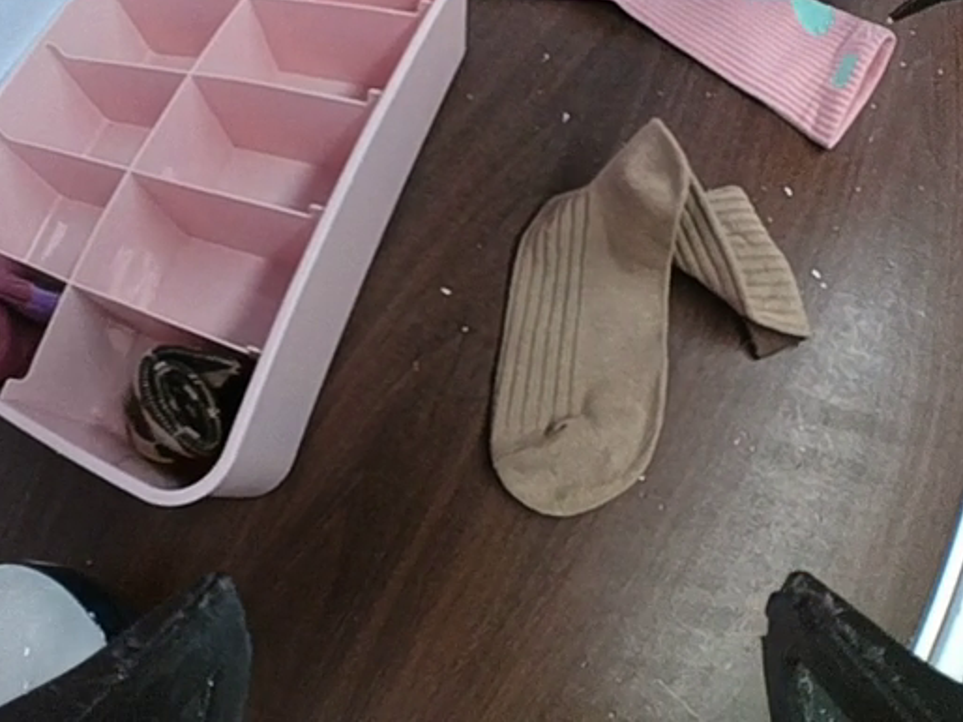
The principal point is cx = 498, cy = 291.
Question: With x right, y down, z forward as the camera axes, give the position of the pink sock relative to the gripper's fingertips in cm.
Answer: (17.9, -19.9, 24.7)

